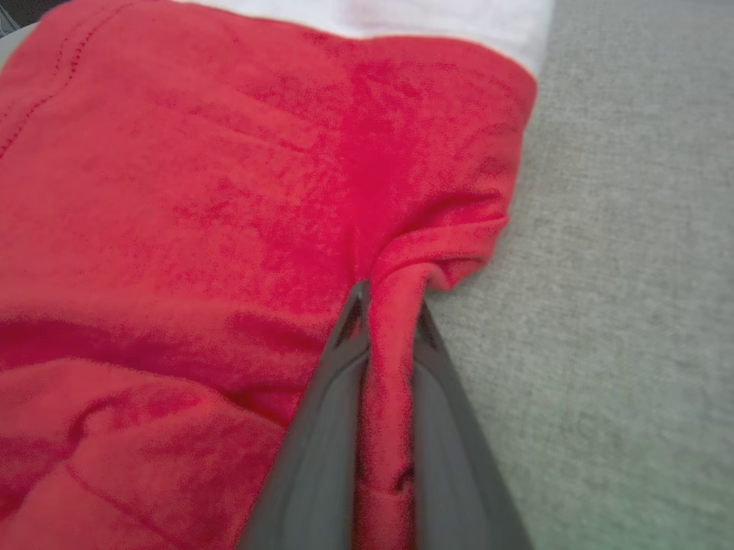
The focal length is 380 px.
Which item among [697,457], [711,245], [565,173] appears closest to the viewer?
[697,457]

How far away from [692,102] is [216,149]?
0.160 m

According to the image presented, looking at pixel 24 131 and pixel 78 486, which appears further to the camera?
pixel 24 131

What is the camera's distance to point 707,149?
4.22 inches

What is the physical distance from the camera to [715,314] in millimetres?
80

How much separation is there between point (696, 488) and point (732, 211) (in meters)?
0.075

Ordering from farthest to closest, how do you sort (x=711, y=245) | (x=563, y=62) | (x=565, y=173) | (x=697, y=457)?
(x=563, y=62) → (x=565, y=173) → (x=711, y=245) → (x=697, y=457)

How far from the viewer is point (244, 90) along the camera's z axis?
0.396 feet

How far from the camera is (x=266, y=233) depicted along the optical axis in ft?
0.335

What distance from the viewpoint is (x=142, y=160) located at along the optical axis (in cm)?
11.4

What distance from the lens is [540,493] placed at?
2.73 inches

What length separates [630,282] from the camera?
8.8 cm

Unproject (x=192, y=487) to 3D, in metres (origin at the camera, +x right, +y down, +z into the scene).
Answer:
(-0.034, 0.041, 0.074)

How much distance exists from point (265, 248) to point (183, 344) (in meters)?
0.030

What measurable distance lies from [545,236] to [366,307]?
0.053 meters

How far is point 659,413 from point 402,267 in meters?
0.062

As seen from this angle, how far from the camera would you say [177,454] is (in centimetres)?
7.6

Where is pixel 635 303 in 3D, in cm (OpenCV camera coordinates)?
(6.4, 0.7, 8.5)

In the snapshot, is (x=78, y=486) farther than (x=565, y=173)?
No

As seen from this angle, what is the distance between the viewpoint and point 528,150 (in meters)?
0.119

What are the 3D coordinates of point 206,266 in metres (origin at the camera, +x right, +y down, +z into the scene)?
(-0.041, -0.002, 0.098)

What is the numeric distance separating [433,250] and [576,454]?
0.170 feet
